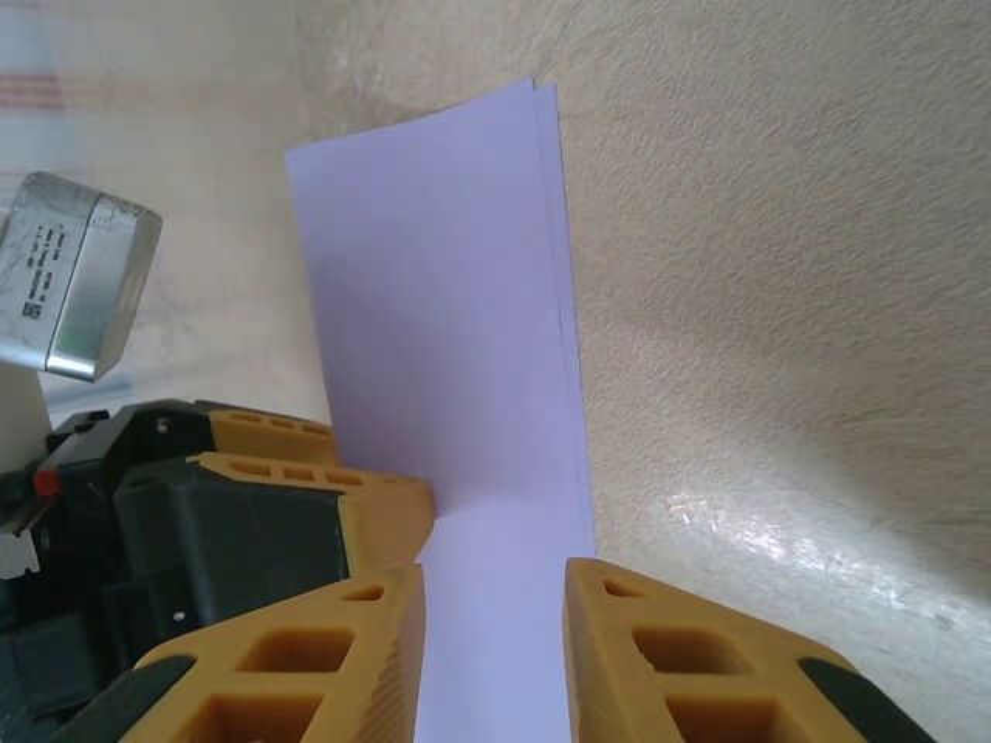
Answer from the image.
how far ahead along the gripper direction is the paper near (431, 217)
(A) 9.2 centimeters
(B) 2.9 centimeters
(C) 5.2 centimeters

(A)

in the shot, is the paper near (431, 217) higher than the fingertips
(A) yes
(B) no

(A)

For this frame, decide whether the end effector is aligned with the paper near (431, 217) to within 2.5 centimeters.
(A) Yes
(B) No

(B)

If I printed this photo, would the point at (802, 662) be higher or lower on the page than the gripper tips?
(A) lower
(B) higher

(A)

